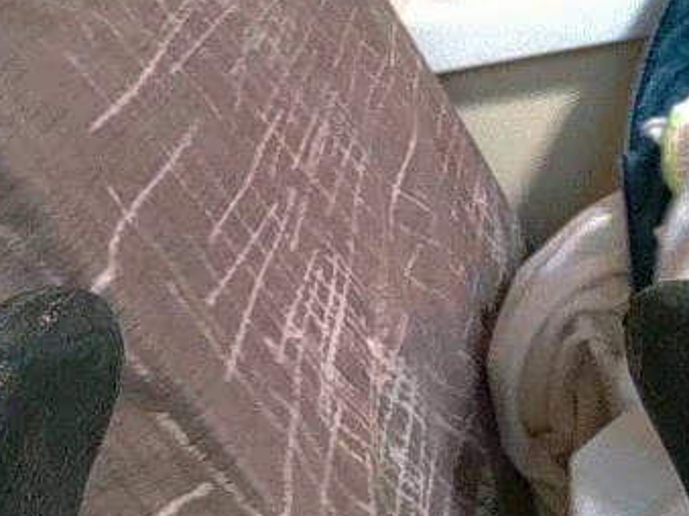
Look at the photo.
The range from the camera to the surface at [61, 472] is 8.3 centimeters.
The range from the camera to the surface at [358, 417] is 24.0 centimeters.
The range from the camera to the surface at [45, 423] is 7.7 centimeters.
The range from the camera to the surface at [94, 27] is 20.8 centimeters.
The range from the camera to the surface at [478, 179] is 43.3 centimeters.
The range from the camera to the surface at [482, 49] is 44.5 centimeters.
